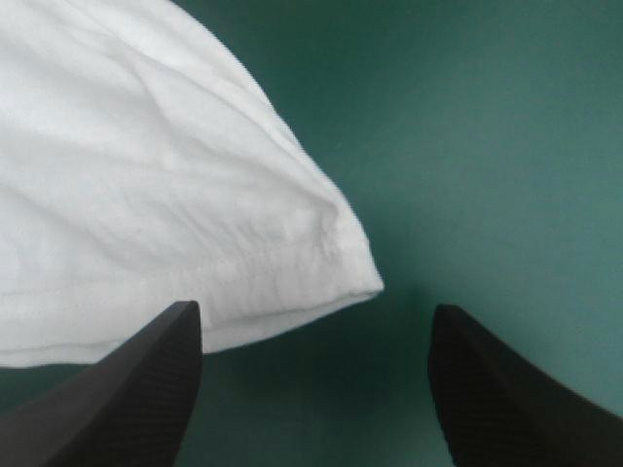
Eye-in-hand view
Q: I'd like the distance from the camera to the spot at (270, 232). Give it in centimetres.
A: 14 cm
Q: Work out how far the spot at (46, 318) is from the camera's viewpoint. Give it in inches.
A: 6 in
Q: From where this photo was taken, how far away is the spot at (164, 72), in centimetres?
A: 15 cm
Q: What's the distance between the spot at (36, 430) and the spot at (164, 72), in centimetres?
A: 11 cm
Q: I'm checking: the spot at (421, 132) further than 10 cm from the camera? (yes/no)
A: yes
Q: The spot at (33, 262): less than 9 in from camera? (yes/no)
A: yes
